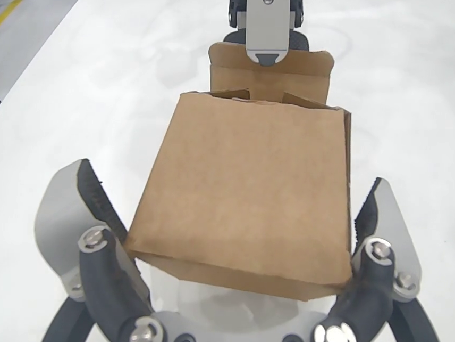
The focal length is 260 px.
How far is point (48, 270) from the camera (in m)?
0.16
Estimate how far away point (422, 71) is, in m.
0.25
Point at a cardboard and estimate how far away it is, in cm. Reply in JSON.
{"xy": [244, 203], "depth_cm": 9.6}
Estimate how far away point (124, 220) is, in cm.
17.9
